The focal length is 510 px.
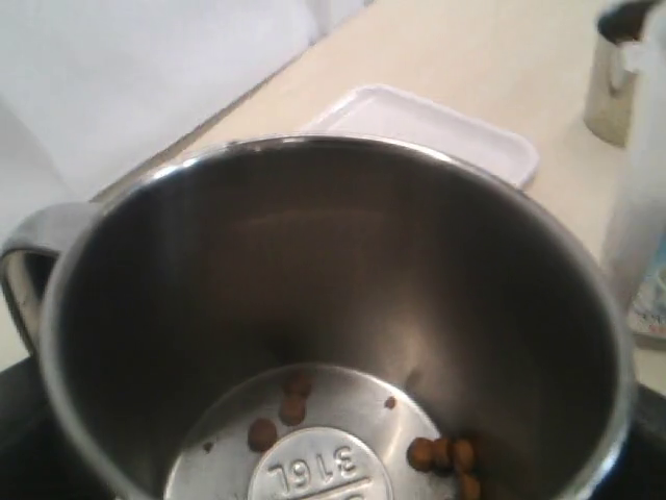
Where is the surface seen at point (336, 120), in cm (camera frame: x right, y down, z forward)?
(0.5, -9.8, 47.4)

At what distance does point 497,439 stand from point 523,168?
1.055ft

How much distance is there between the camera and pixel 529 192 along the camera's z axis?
37.5 centimetres

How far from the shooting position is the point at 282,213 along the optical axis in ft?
0.359

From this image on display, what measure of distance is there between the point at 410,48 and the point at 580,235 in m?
0.276

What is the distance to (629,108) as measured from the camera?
366 mm

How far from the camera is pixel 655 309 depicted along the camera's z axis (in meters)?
0.261

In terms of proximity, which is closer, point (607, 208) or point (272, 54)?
point (607, 208)

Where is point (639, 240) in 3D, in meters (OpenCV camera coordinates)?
(0.140, 0.006, 0.236)

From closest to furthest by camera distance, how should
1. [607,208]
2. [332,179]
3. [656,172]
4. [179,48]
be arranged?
[332,179] → [656,172] → [607,208] → [179,48]

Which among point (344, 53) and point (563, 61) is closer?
point (563, 61)

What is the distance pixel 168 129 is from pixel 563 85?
1.191 feet

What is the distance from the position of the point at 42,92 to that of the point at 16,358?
8.03 inches

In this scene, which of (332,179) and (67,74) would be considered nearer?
(332,179)

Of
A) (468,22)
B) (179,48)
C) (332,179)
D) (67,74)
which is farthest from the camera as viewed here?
(468,22)

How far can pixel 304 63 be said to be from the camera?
21.73 inches

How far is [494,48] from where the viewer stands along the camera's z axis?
0.495 meters

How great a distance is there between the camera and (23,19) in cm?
38.0

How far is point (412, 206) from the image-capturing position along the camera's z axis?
0.350 ft

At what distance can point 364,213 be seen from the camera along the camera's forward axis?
0.362ft

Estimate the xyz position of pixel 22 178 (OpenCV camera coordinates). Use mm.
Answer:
(-252, -39, 423)

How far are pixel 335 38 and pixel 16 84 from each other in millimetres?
317

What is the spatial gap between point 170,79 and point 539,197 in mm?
342
